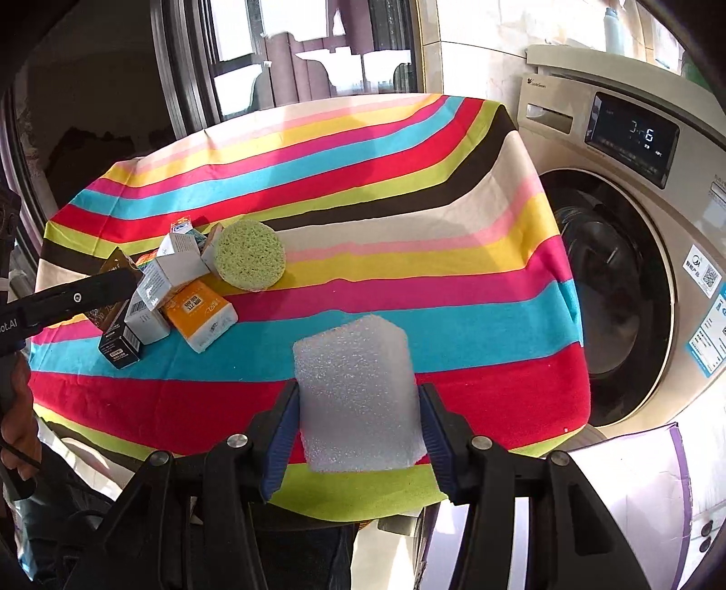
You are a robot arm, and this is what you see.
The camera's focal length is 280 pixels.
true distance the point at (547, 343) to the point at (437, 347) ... 9.6 centimetres
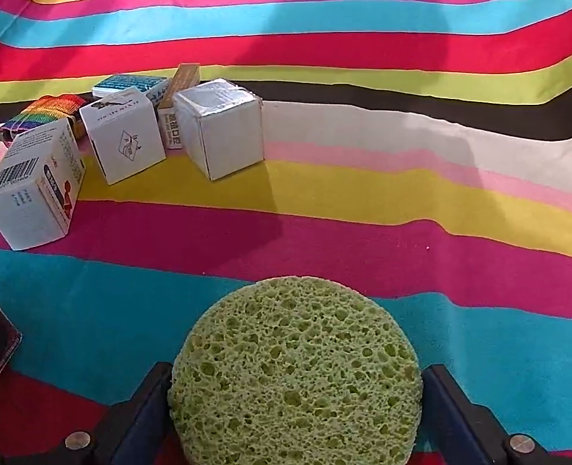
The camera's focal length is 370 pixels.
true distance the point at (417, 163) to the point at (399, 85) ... 12.4 centimetres
